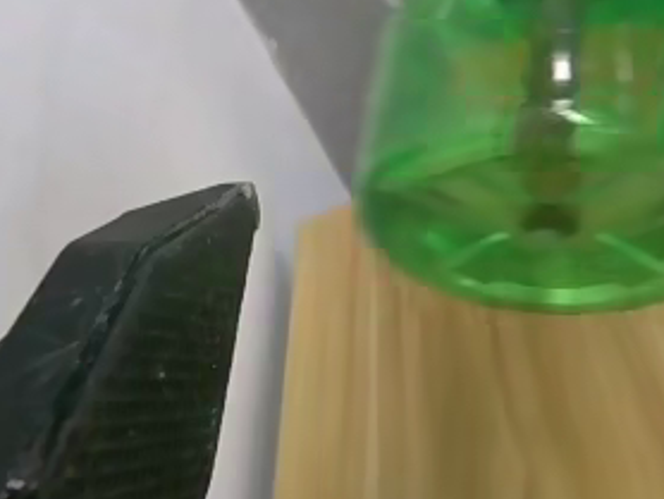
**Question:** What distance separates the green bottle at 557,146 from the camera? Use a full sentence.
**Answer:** The green bottle at 557,146 is at a depth of 93 mm.

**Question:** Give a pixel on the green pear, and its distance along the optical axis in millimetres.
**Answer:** I don't see any green pear in this image.

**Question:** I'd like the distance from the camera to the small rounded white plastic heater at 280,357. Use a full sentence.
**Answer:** No small rounded white plastic heater in view, so I can't say.

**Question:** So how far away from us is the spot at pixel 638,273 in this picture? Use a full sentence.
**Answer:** In this image, the depth of the spot at pixel 638,273 is roughly 110 mm.

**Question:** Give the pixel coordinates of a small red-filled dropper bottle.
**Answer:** I don't see any small red-filled dropper bottle in this image.

